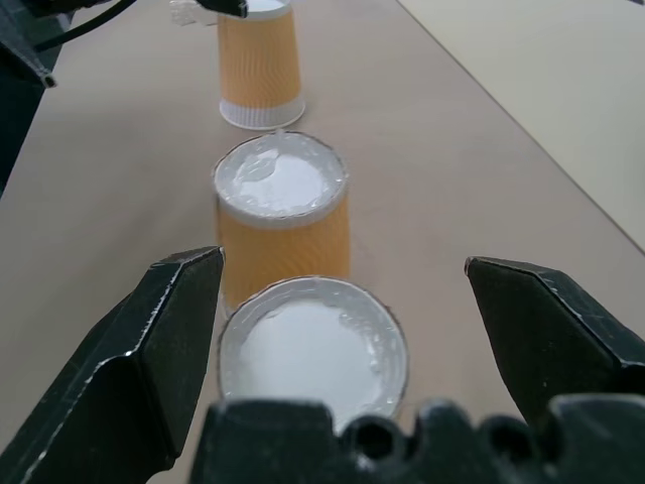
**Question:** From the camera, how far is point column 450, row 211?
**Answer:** 267 mm

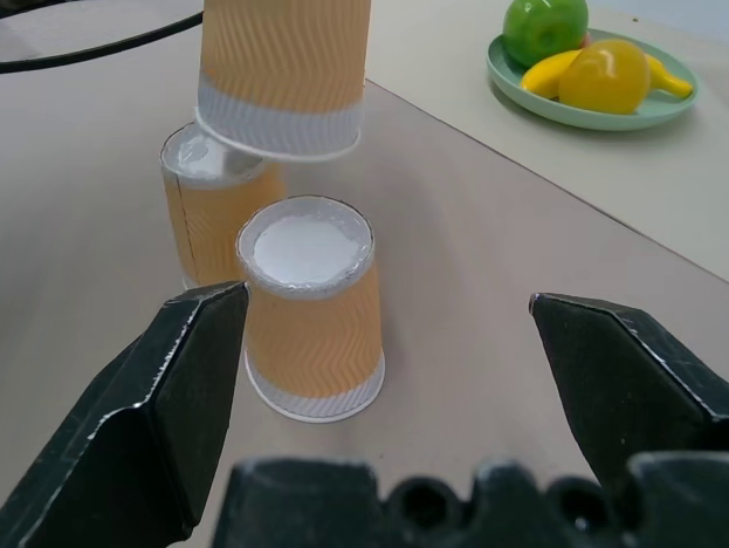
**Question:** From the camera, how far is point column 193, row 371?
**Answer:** 69 mm

